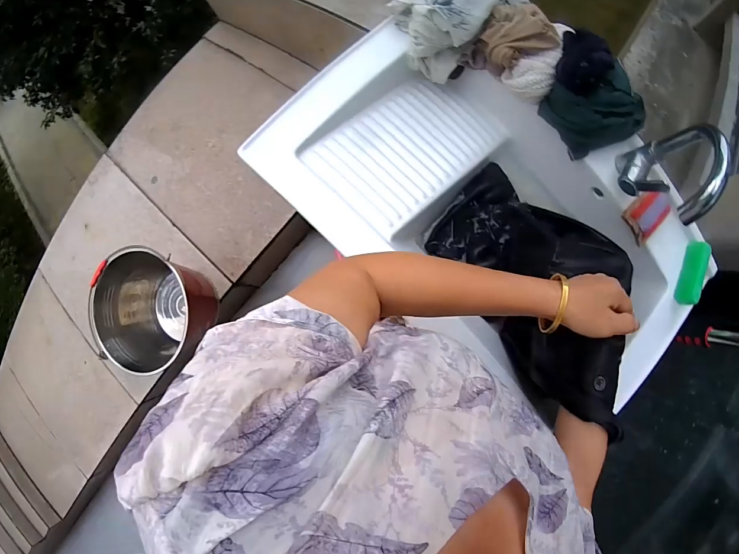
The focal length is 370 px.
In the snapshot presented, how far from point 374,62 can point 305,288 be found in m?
0.411

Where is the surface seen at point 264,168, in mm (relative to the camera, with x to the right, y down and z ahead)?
(-147, -160, 500)

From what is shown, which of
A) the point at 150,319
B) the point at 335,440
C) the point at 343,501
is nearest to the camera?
the point at 343,501

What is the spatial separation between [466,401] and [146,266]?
1.256 meters

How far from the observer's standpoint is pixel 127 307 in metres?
1.115

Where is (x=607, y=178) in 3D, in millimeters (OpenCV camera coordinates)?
(386, -163, 482)

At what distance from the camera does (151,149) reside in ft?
3.674

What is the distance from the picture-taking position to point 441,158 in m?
0.556

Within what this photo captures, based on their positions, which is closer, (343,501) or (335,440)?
(343,501)

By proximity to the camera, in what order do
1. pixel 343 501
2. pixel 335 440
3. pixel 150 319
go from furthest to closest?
pixel 150 319
pixel 335 440
pixel 343 501

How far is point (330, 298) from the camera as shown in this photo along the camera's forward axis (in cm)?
29.8

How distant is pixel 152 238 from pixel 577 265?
1219mm

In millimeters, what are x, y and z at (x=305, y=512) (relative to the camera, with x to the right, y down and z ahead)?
(-25, 103, 134)

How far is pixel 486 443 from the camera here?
20.7cm

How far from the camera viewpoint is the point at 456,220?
2.005 feet

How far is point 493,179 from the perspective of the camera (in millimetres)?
615

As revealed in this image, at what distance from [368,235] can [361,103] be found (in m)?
0.222

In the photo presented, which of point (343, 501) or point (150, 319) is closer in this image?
point (343, 501)

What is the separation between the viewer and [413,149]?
54.8 centimetres

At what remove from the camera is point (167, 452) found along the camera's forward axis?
0.381 feet

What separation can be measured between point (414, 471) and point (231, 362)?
0.111 m

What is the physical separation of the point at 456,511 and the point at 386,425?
0.061m
